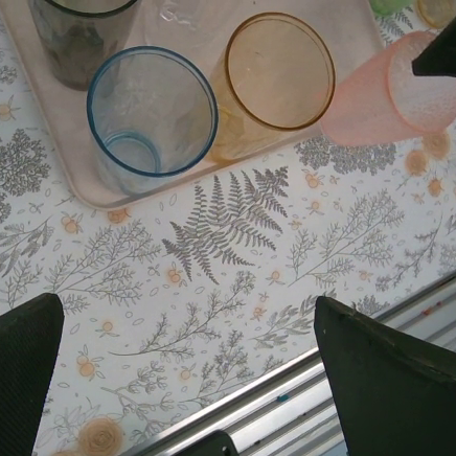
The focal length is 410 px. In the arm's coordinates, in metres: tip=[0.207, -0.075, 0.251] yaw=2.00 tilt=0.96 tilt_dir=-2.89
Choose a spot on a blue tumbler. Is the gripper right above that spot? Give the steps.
Blue tumbler: pixel (151, 115)
Spot straight below the gripper: (126, 289)
Error right in the picture ≈ 0.014 m
Error up in the picture ≈ 0.146 m
Picture right, in the arm's axes = (cos(yaw), sin(yaw)) = (cos(2.00), sin(2.00)) = (-0.416, 0.909)
Picture up, in the arm's axes = (-sin(yaw), cos(yaw)) = (-0.909, -0.416)
Move = error right * picture right + error up * picture up = 0.014 * (-0.416, 0.909) + 0.146 * (-0.909, -0.416) = (-0.139, -0.048) m
Target = tip + move = (0.207, -0.075) + (-0.139, -0.048) = (0.068, -0.123) m
Length of the move = sqrt((-0.139)^2 + (-0.048)^2) = 0.147 m
Lined up (within 0.02 m)? 0.147 >= 0.02, so no
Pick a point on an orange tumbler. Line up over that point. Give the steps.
Orange tumbler: pixel (276, 78)
Spot straight below the gripper: (126, 289)
Error right in the picture ≈ 0.098 m
Error up in the picture ≈ 0.157 m
Picture right, in the arm's axes = (cos(yaw), sin(yaw)) = (cos(2.00), sin(2.00)) = (-0.416, 0.909)
Picture up, in the arm's axes = (-sin(yaw), cos(yaw)) = (-0.909, -0.416)
Move = error right * picture right + error up * picture up = 0.098 * (-0.416, 0.909) + 0.157 * (-0.909, -0.416) = (-0.183, 0.024) m
Target = tip + move = (0.207, -0.075) + (-0.183, 0.024) = (0.024, -0.051) m
Length of the move = sqrt((-0.183)^2 + 0.024^2) = 0.185 m
Already lined up (within 0.02 m)? 0.185 >= 0.02, so no
